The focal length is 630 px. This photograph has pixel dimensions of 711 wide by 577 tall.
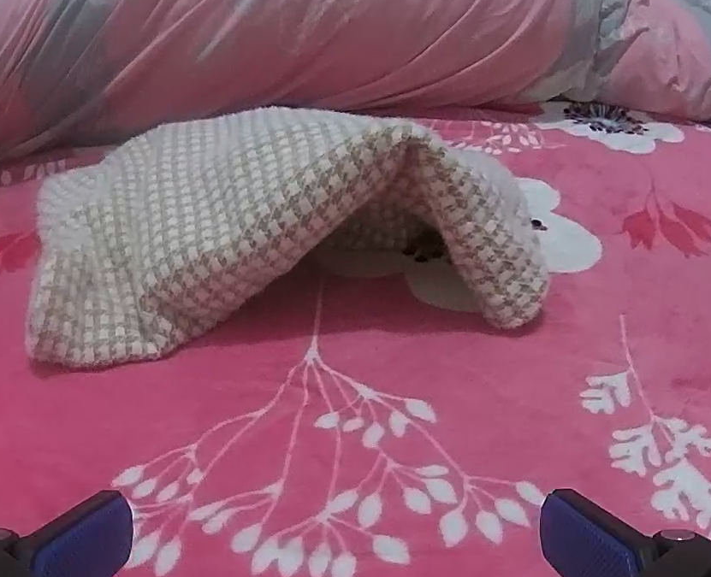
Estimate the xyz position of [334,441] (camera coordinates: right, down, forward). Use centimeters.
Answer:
(-1.2, 8.3, 34.0)

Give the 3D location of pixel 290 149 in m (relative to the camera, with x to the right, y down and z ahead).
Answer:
(-0.044, -0.096, 0.431)

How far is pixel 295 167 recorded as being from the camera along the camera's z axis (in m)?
0.404

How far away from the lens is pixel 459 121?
2.622 ft

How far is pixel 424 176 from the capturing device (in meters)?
0.387

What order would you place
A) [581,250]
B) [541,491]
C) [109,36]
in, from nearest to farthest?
[541,491], [581,250], [109,36]

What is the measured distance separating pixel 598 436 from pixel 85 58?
2.144 ft

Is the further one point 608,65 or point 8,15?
point 608,65

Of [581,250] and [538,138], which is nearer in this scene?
[581,250]

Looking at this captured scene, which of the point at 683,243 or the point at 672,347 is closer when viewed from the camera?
the point at 672,347

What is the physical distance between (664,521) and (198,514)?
23.4 centimetres

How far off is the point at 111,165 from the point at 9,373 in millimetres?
265

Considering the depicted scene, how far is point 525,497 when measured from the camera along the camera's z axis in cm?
30.0

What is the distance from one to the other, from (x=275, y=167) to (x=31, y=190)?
1.398 ft

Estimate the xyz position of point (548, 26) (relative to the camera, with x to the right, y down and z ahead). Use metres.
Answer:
(0.249, -0.344, 0.755)

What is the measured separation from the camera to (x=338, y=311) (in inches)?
18.02

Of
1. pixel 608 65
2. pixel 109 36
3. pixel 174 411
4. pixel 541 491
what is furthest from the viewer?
pixel 608 65

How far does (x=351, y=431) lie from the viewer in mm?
347

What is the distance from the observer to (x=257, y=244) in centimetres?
39.8

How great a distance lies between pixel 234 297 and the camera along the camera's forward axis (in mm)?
424

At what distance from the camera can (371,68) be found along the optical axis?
0.741m

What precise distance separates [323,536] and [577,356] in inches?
8.46

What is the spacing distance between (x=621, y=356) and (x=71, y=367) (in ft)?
1.224
